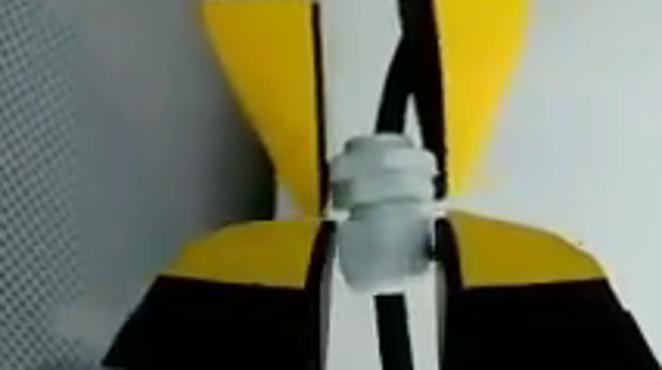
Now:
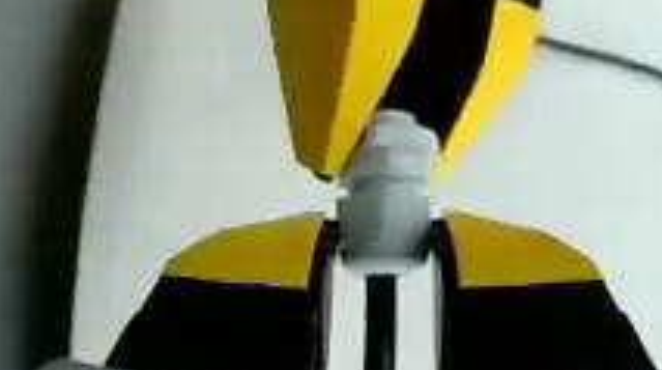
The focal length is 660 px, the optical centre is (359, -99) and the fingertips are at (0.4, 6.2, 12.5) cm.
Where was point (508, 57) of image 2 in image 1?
[485, 39]
